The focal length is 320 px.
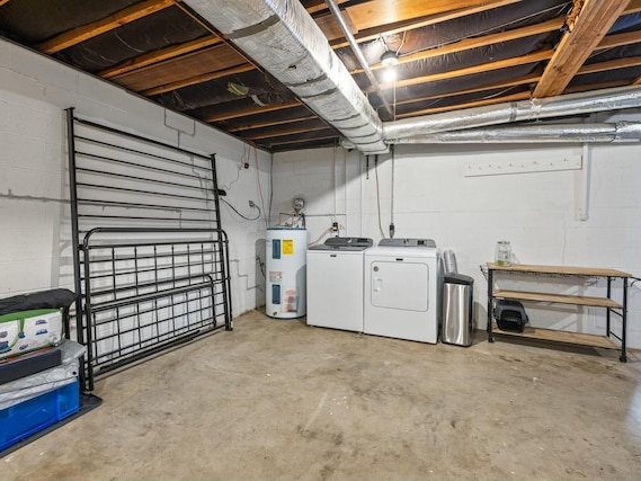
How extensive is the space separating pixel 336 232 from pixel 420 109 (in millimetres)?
1789

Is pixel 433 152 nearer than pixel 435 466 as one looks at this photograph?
No

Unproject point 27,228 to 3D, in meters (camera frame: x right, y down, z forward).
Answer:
(-1.94, -0.08, 2.01)

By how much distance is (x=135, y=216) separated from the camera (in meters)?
2.69

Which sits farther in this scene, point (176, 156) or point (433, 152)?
point (433, 152)

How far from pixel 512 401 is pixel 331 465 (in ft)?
4.37

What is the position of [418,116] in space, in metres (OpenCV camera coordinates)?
(0.99, -1.27, 3.27)

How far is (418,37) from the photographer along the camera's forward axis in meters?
2.06

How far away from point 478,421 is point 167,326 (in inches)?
103

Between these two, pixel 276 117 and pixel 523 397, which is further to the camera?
pixel 276 117

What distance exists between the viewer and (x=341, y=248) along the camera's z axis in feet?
11.5

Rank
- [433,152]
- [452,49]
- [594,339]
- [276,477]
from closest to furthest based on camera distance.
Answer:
[276,477] → [452,49] → [594,339] → [433,152]

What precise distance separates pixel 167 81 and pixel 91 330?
6.69ft

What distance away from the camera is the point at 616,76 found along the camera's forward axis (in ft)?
8.61

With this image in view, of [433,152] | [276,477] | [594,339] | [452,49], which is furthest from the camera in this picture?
[433,152]

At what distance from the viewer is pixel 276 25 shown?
149 cm

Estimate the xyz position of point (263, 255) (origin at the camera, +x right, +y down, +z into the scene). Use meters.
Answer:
(-0.83, 0.21, 4.47)

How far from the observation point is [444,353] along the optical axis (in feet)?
9.51

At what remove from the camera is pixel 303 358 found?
272 centimetres

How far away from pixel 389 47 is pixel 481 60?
2.28 ft

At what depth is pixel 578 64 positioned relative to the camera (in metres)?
2.26

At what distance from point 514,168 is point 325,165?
2.22 metres

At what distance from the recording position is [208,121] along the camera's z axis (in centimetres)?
347
